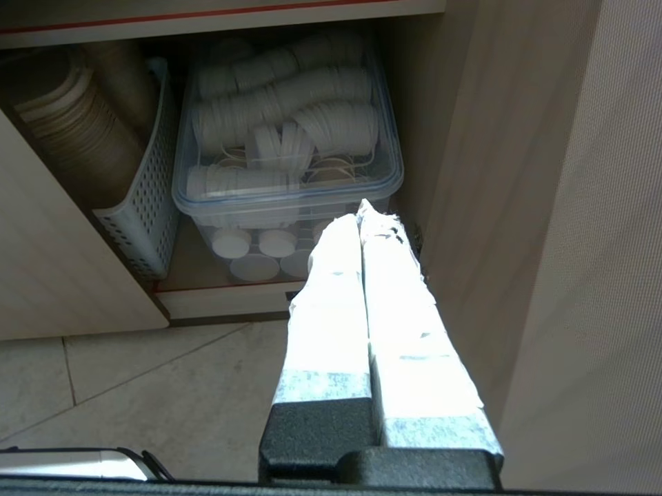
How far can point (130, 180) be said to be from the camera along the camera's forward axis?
2.088ft

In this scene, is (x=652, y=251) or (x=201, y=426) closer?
(x=652, y=251)

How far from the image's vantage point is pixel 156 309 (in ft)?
2.270

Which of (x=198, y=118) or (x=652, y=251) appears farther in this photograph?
(x=198, y=118)

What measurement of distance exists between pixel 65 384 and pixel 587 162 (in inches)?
32.81

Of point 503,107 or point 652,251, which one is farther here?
point 503,107

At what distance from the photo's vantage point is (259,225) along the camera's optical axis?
631 mm

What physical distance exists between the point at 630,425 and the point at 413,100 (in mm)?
440

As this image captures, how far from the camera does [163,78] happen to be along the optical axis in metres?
0.747

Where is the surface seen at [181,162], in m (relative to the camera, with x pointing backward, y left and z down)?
(-0.602, 0.204, -0.116)

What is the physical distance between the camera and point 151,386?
0.745 meters

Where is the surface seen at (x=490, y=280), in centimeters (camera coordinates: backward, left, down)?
(-40.6, -14.5, 2.9)

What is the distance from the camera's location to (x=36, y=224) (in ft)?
1.634

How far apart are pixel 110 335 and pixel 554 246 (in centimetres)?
76.5

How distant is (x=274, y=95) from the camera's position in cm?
69.3

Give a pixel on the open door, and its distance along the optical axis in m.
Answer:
(639, 241), 0.219 m

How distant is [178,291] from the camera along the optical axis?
713 mm

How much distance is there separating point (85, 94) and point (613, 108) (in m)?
0.566
